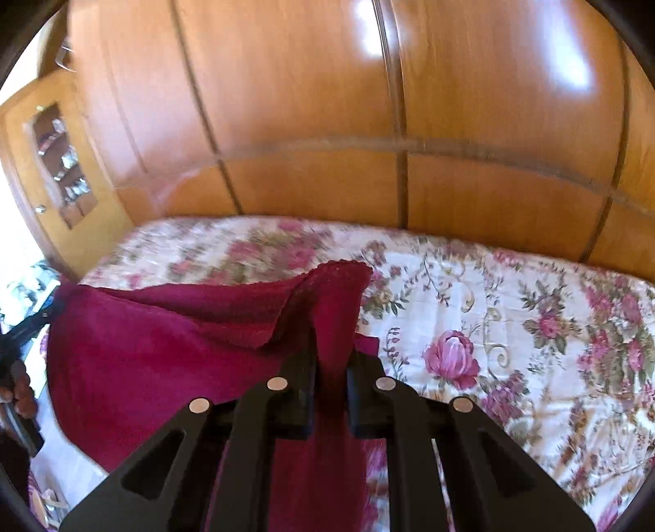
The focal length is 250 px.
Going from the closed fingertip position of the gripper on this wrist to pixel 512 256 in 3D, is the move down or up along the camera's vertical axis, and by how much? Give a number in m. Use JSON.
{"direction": "up", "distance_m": 0.063}

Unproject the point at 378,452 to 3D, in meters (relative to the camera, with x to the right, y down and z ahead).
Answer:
(0.045, 0.159, 0.181)

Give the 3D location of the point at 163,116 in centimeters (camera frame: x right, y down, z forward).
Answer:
(-40.1, -38.6, 42.3)

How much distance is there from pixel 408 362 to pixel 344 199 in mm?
313

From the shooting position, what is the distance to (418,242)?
0.366 m

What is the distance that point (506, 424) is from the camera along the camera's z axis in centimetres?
16.5

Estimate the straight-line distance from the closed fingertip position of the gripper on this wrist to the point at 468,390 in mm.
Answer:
175

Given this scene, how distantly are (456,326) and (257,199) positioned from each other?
18.37 inches

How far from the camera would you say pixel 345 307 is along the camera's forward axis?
11.8cm

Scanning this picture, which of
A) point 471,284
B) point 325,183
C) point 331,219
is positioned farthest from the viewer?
point 331,219

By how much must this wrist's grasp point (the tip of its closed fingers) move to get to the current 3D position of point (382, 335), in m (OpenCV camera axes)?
(0.058, 0.030, 0.137)

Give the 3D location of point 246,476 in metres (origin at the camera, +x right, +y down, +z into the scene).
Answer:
(-0.018, 0.044, 0.040)

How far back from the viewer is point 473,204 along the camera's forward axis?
346 millimetres

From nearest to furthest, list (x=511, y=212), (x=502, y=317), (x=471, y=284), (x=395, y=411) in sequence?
(x=395, y=411) < (x=502, y=317) < (x=471, y=284) < (x=511, y=212)

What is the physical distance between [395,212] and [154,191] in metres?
0.747

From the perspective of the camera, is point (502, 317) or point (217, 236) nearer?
point (502, 317)

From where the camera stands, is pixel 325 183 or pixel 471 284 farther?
pixel 325 183

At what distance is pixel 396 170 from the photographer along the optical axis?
0.365 m

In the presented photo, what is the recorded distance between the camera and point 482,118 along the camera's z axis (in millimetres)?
246

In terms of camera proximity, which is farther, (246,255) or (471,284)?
(246,255)

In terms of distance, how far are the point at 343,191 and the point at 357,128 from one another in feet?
0.402

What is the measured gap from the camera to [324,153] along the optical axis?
0.392 m

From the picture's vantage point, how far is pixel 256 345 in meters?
0.151

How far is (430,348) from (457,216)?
24.4 centimetres

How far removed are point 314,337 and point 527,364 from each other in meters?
0.251

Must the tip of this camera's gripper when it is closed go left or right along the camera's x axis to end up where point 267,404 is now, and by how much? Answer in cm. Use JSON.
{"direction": "left", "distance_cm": 1.9}

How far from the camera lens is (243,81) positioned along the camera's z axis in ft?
1.064
